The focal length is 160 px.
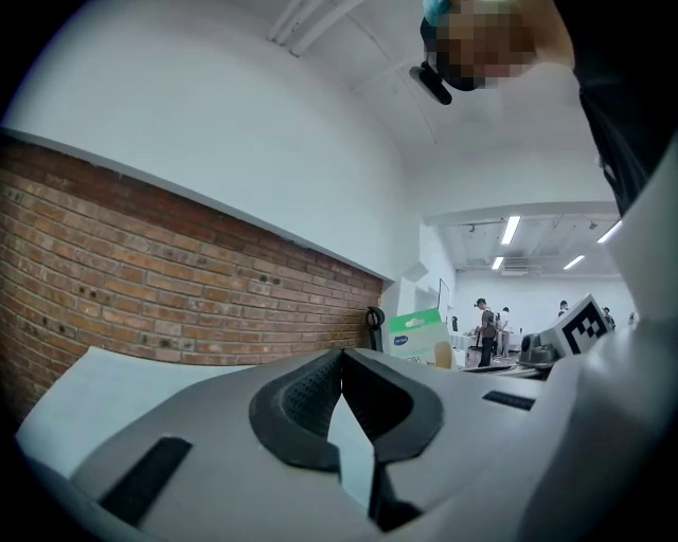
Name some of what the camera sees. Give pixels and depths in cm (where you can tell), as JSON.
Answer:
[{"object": "bandage box", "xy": [421, 337], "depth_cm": 16.4}, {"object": "brick wall", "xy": [159, 285]}]

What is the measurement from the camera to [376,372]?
7.6 centimetres

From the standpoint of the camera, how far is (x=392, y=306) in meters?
1.398

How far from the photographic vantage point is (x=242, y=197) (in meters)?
0.526

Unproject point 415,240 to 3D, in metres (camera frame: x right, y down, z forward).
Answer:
(0.706, -0.283, 1.398)

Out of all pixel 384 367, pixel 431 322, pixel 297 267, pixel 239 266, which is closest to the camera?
pixel 384 367

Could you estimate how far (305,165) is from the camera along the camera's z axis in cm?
73.1

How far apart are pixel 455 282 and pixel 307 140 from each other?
21.979 ft

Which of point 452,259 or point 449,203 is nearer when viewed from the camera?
point 449,203

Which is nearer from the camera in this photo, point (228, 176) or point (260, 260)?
point (228, 176)

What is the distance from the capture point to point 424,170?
1567 mm

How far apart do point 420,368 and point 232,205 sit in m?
0.683

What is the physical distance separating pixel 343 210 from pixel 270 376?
3.180 feet

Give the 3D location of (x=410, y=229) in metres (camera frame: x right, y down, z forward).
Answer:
(0.688, -0.411, 1.464)

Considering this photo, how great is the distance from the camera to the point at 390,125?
141.5cm

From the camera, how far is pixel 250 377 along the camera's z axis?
67mm

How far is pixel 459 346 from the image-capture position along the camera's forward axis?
9.017 ft

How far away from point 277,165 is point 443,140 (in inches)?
80.77
